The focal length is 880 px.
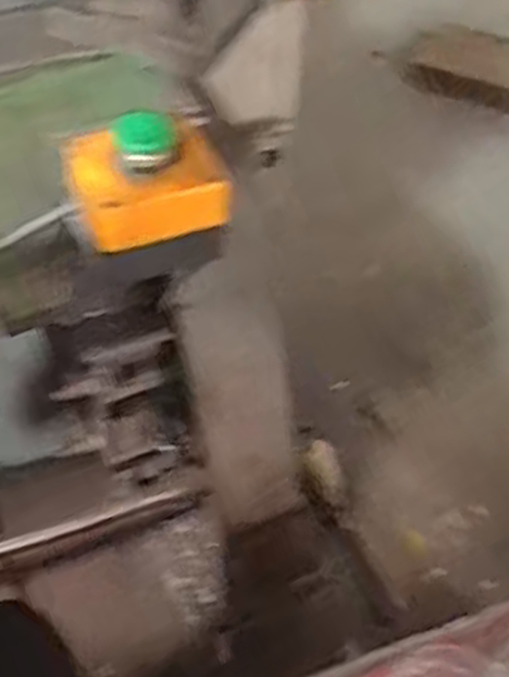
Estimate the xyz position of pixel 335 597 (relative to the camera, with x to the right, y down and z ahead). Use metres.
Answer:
(0.102, 0.327, 1.096)

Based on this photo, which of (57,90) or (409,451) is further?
(409,451)

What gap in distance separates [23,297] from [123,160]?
16.7cm

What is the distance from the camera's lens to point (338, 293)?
1.43m

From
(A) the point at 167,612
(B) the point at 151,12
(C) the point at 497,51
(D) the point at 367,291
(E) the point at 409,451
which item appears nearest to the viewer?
(B) the point at 151,12

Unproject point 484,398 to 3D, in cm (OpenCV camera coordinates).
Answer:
(35.6, 9.4, 134.5)

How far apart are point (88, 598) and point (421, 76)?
1252mm

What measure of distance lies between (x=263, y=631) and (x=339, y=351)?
492 millimetres

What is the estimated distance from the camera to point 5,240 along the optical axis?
1.932 ft

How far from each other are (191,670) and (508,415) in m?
0.61

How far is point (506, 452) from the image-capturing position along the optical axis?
1.34 m

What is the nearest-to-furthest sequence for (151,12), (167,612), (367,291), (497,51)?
(151,12) → (167,612) → (367,291) → (497,51)

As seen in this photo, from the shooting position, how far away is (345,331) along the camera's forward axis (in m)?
1.43

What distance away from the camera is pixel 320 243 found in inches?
56.45

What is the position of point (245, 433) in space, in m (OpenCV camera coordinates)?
(-0.009, 0.097, 0.890)

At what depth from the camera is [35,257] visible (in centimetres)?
61.1

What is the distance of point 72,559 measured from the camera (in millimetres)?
1159

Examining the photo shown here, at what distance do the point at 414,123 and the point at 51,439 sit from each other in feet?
3.40

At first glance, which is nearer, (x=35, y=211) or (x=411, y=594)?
(x=35, y=211)

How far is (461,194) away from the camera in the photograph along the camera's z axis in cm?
181.2

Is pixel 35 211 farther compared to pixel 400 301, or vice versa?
pixel 400 301

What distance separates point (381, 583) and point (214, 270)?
0.56m

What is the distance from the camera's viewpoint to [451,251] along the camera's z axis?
1.71 meters
